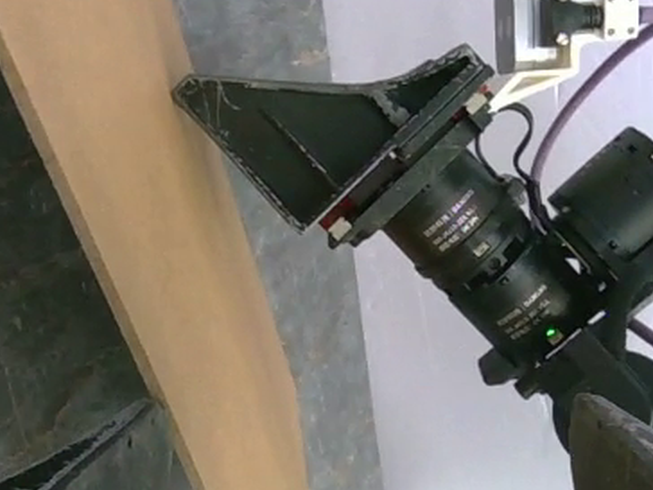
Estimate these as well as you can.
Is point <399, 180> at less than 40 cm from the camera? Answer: Yep.
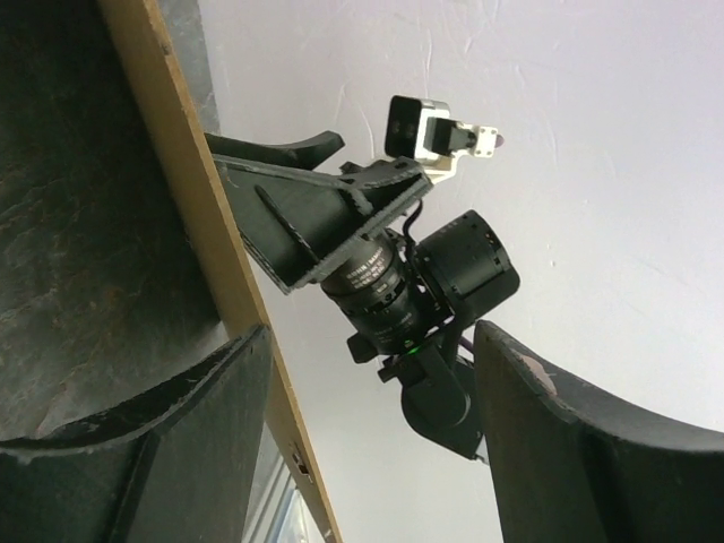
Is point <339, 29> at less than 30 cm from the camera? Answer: Nope.
